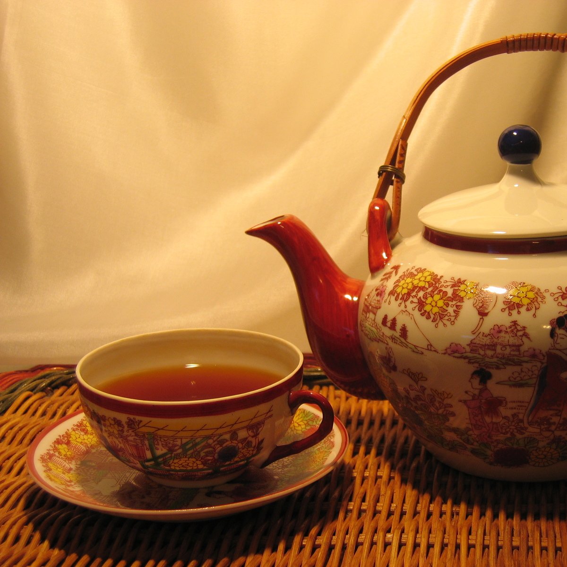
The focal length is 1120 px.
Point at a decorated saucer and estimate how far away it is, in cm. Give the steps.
Position in the image: (151, 500)
Edge pixels: (33, 477), (335, 466)
Apparent size = sqrt((335 - 33)^2 + (477 - 466)^2) = 302 px
True size ≈ 14.2 cm
Distance from the camera = focal length * true size / apparent size = 1120 * 14.2 / 302 = 52.7 cm
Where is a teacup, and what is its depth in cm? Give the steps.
Position in the image: (203, 419)
Edge pixels: (81, 399), (332, 410)
Apparent size = sqrt((332 - 81)^2 + (410 - 399)^2) = 251 px
True size ≈ 11.4 cm
Distance from the camera = focal length * true size / apparent size = 1120 * 11.4 / 251 = 50.9 cm
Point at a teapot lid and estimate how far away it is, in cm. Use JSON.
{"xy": [521, 200], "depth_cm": 53.3}
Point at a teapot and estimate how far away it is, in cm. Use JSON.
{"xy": [510, 302], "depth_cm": 49.8}
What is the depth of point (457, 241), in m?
0.528
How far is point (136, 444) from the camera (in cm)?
49.1
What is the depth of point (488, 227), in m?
0.517
